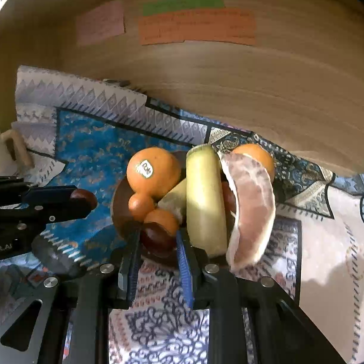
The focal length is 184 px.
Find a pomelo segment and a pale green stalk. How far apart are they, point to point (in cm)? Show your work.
Pomelo segment: at (251, 209), depth ≈ 14.4 cm
Pale green stalk: at (205, 197), depth ≈ 15.4 cm
Offset across the image ≈ 4.2 cm
Depth offset = 15.4 − 14.4 = 1.0 cm
Straight-line distance = √(offset across the image² + depth offset²) = √(4.2² + 1.0²) = 4.3 cm
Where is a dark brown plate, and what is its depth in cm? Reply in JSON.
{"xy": [119, 212], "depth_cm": 20.6}
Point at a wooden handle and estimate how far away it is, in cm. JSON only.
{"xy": [20, 147], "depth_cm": 28.3}
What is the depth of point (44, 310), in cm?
4.8
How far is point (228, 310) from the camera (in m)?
0.052
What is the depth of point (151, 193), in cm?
20.3
